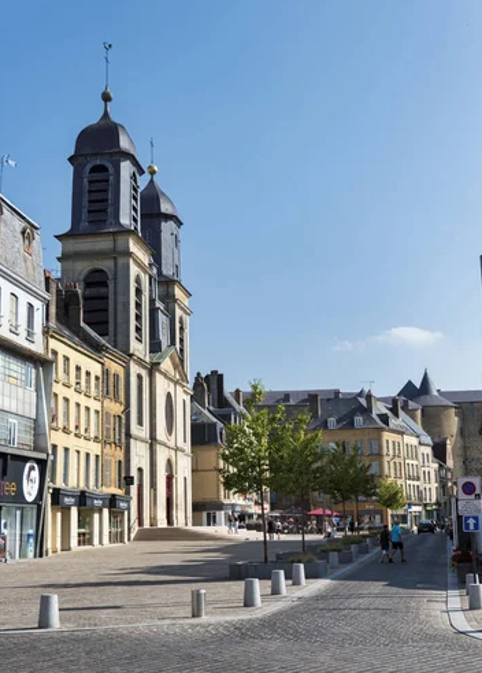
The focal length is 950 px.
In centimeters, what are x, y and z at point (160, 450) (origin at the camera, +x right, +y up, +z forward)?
(-598, -848, 7140)

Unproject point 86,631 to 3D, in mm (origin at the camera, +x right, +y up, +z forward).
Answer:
(-2531, -4834, 15817)

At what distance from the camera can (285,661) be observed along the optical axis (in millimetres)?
11963

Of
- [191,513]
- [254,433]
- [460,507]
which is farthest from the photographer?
[191,513]

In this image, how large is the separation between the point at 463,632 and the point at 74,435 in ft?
129

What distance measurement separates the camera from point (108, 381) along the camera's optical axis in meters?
59.4

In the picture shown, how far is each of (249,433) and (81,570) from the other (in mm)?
7794

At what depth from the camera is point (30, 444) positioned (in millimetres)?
42676

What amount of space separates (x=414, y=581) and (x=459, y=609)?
844 cm

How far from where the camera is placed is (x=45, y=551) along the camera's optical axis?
44.8 metres

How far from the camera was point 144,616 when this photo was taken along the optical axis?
17996 millimetres

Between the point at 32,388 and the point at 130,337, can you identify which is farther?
the point at 130,337

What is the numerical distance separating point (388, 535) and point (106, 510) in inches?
1017

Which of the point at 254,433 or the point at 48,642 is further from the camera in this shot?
the point at 254,433

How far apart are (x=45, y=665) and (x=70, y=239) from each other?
188 feet

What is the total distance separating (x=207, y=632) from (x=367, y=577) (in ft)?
46.4

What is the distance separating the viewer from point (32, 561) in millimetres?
40912

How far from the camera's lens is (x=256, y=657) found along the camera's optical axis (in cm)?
1237

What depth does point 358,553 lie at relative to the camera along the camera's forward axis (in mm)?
41745

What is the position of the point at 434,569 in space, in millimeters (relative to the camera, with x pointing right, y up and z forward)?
(6610, -7936, 32684)

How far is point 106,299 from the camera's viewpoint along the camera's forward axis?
66396 millimetres

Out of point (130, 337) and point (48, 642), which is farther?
point (130, 337)

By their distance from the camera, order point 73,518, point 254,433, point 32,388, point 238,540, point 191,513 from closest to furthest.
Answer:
point 254,433 → point 32,388 → point 73,518 → point 238,540 → point 191,513
